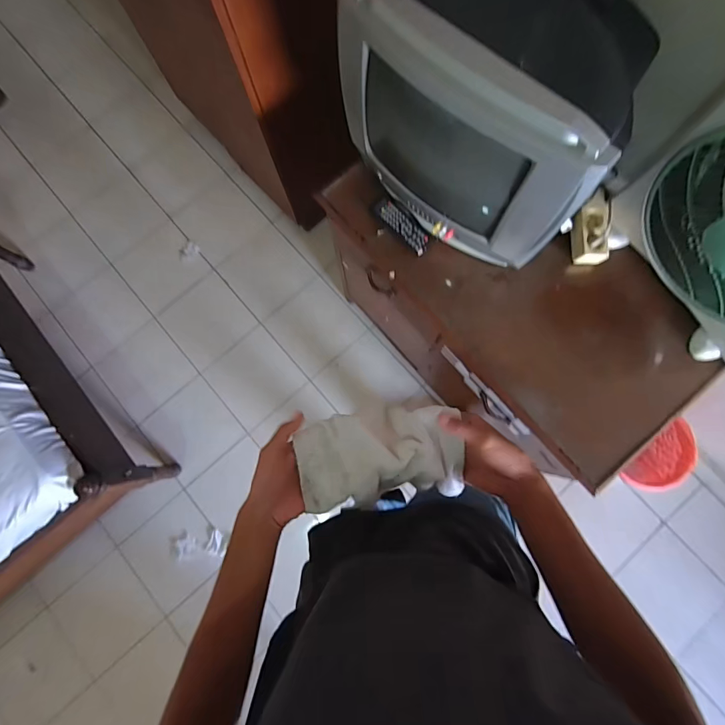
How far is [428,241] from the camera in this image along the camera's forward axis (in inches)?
32.51

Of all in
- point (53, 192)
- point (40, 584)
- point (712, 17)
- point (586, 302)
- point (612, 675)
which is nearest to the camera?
point (612, 675)

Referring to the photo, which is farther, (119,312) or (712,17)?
(119,312)

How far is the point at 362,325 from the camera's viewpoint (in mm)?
1526

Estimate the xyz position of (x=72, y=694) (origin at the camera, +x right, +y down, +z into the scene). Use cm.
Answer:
(-106.1, 121.7, 146.4)

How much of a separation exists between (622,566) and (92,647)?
1947 millimetres

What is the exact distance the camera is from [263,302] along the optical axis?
5.168 ft

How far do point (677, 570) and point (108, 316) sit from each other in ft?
7.474

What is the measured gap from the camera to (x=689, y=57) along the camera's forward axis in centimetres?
57.5

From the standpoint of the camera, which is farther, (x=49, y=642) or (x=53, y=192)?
(x=53, y=192)

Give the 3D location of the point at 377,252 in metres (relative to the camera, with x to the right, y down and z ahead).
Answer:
(0.033, -0.239, 0.873)

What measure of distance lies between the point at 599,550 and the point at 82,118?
8.902ft

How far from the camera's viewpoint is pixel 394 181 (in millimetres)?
797

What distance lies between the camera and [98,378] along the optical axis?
1.528m

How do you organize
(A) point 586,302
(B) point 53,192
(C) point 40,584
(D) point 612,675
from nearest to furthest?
(D) point 612,675
(A) point 586,302
(C) point 40,584
(B) point 53,192

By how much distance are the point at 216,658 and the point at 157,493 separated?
1256 mm

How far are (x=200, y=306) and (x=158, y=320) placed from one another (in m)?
0.172

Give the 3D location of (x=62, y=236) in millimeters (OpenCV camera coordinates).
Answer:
(-1229, -518, 1640)

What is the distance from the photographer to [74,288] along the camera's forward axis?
162.2cm

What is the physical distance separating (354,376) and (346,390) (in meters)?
0.060

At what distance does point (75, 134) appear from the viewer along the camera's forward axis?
1725 millimetres

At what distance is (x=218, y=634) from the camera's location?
39.5 centimetres
